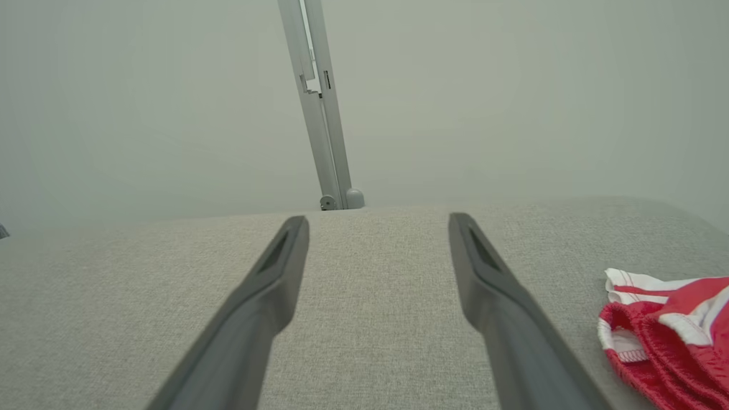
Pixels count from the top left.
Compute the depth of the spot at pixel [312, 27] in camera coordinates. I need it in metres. Roughly 0.646m.
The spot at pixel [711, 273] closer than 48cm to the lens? yes
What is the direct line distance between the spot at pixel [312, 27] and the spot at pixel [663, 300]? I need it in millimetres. Straight line: 640mm.
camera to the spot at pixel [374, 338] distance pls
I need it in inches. Around 10.8in.
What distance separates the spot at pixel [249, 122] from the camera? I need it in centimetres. 74.0cm.
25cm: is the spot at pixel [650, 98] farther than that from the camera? yes
